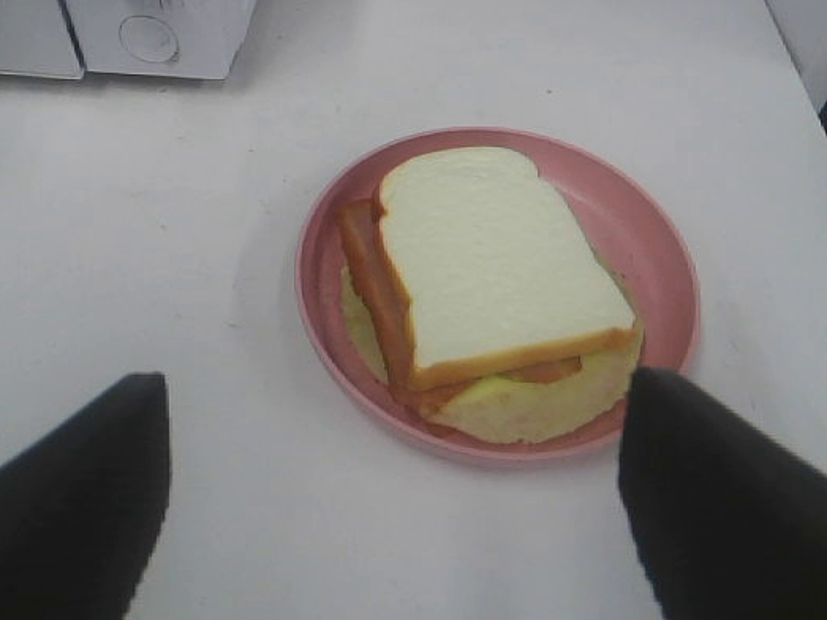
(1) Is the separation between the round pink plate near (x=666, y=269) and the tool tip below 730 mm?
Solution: Yep
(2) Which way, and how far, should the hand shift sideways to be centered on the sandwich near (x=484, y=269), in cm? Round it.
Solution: Probably 5 cm right.
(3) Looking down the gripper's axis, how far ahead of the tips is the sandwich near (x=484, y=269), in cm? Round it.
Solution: 25 cm or so.
